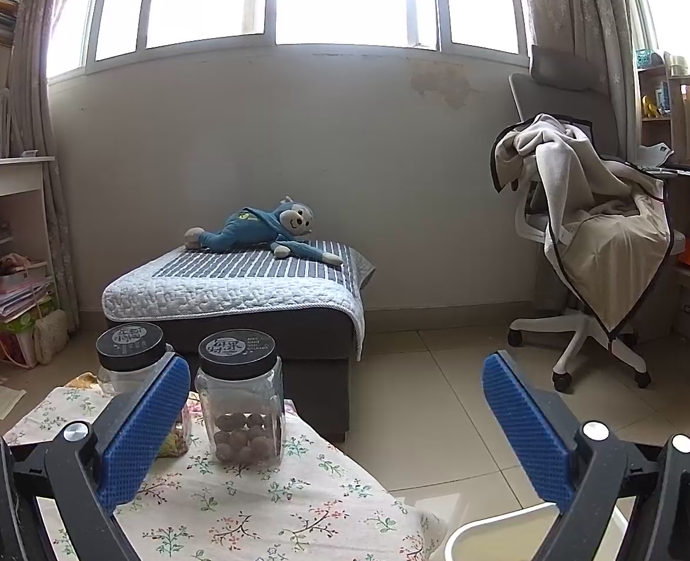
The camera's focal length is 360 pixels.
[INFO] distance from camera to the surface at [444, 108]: 117 centimetres
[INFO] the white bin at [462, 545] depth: 30 centimetres
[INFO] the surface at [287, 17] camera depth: 105 centimetres
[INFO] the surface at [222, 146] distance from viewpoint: 114 centimetres
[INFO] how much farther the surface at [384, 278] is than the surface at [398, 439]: 52 centimetres
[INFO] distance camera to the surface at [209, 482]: 37 centimetres
